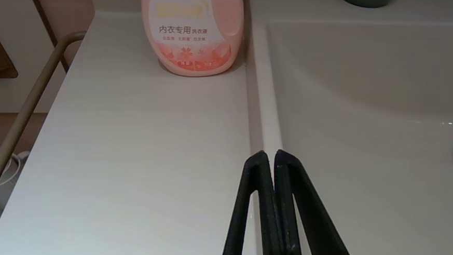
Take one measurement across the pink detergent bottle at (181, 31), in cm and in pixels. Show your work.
Physical span ~ 11.5 cm
Endpoints: (145, 31), (242, 31)
Apparent span = 242 - 145 = 97 px
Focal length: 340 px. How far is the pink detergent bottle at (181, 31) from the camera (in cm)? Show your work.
Distance = focal length * physical span / apparent span = 340 * 11.5 / 97 = 40.3 cm
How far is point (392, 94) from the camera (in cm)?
48.7
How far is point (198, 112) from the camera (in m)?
0.41
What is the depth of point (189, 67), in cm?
43.3
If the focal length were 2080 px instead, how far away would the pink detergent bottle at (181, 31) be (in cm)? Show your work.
Distance = focal length * physical span / apparent span = 2080 * 11.5 / 97 = 246.6 cm
